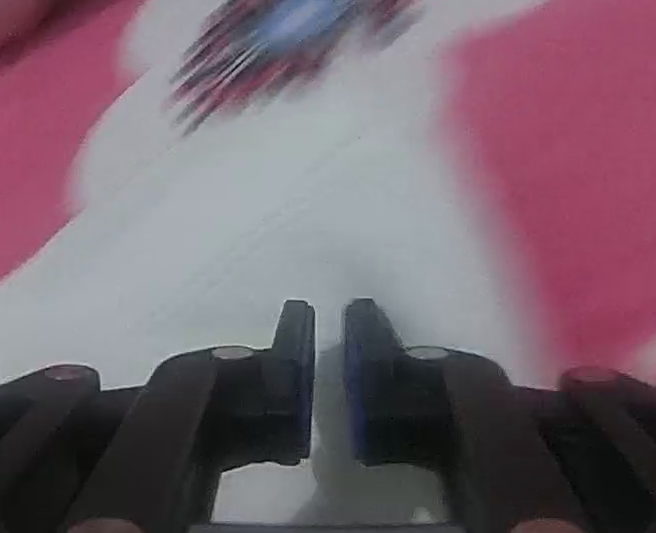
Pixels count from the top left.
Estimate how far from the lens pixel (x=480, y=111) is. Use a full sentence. Relative to the camera, pixel (x=480, y=111) sits at a depth of 8.5 in.
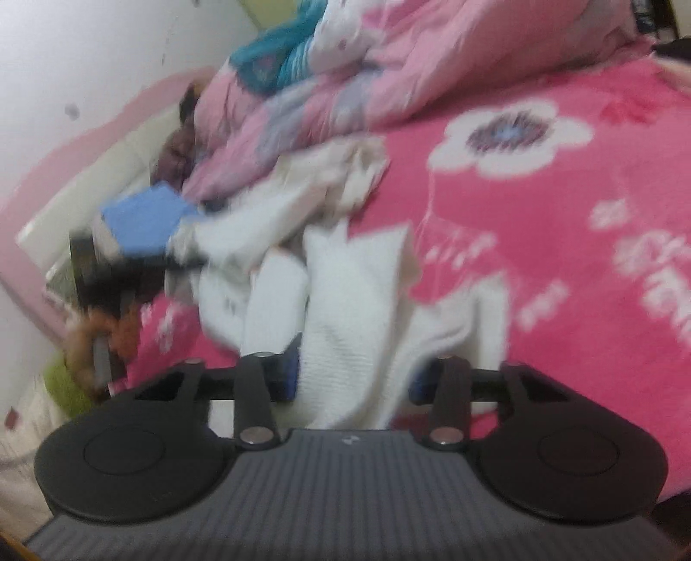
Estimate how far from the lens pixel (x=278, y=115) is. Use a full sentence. Relative to the camera, pixel (x=278, y=115) sits at a depth of 32.6 in.
